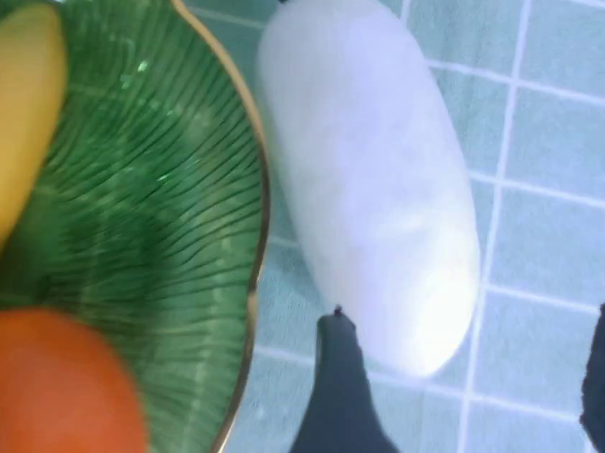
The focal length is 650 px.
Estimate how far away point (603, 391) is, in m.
0.106
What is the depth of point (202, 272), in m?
0.237
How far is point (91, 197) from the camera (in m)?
0.247
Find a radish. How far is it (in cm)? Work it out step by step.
Pixel: (365, 173)
Edges: (275, 169), (447, 111)
Apparent size = sqrt((447 - 275)^2 + (169 - 111)^2) = 182 px
Physical size ≈ 6.0 cm
Depth = focal length * physical size / apparent size = 650 * 6.0 / 182 = 21.4 cm
